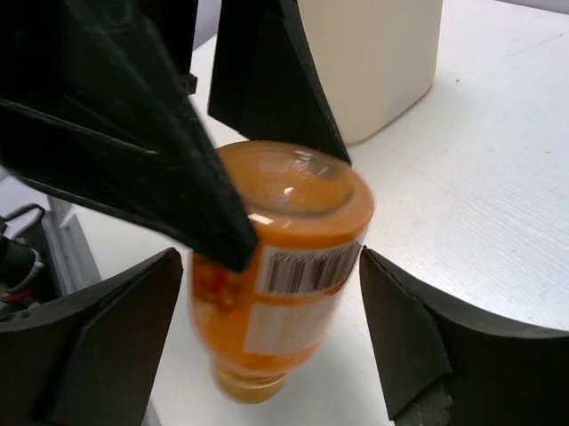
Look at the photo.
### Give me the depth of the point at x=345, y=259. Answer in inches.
4.4 inches

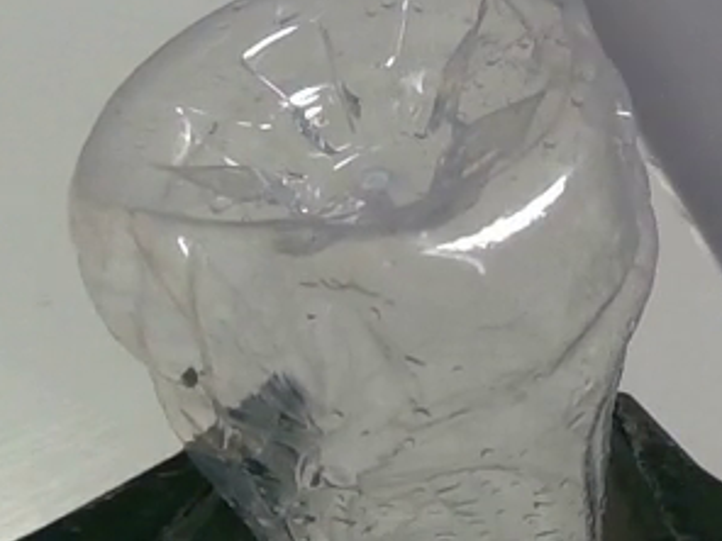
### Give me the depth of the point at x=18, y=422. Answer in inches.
17.1 inches

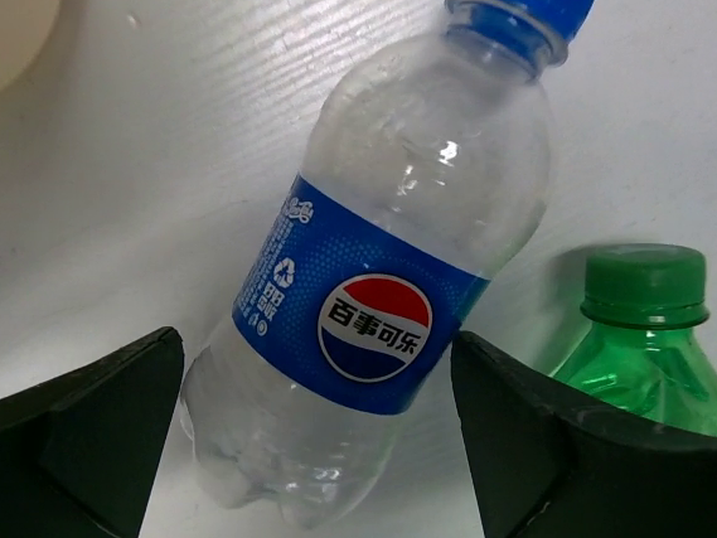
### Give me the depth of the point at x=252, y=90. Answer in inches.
6.1 inches

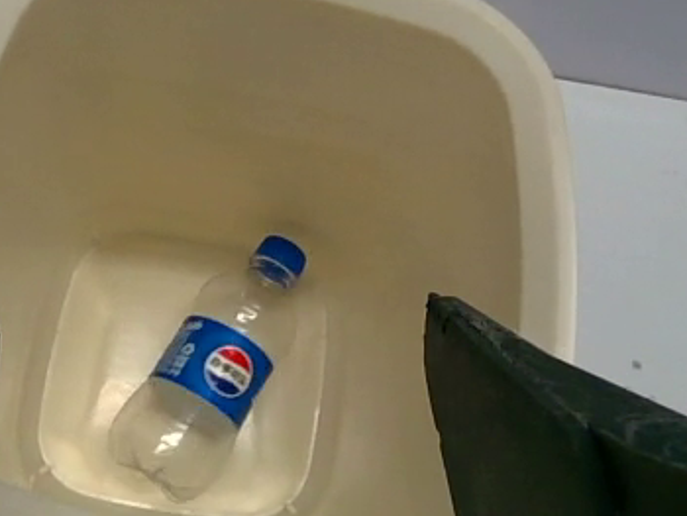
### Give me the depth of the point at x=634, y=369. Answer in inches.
21.7 inches

